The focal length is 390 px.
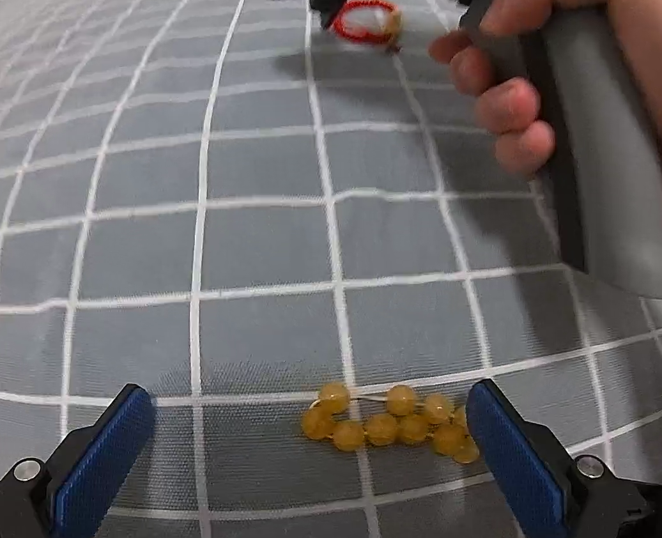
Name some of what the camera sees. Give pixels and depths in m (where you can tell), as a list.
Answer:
- yellow bead bracelet (392, 425)
- red cord bracelet (366, 22)
- grey checked bedspread (158, 131): 0.165 m

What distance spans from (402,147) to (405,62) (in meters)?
0.08

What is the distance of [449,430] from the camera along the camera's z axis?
11.4cm

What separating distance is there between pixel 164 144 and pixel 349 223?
9.2 cm

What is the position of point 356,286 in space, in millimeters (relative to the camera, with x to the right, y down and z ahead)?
(9, 6, 138)

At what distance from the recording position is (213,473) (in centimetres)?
10.4

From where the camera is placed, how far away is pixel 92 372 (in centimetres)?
11.5

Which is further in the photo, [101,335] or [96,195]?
[96,195]

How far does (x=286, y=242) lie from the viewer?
143 millimetres

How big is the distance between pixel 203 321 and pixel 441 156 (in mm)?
123

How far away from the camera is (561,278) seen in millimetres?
147

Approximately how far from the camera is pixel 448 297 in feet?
0.46

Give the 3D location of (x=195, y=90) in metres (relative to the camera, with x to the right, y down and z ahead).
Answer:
(-0.070, -0.094, 0.182)

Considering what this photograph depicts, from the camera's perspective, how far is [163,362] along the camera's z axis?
0.12m

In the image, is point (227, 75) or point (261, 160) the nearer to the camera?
point (261, 160)

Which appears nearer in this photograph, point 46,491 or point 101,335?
point 46,491

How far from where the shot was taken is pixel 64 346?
0.388 feet

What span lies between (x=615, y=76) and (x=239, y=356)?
14.8 centimetres
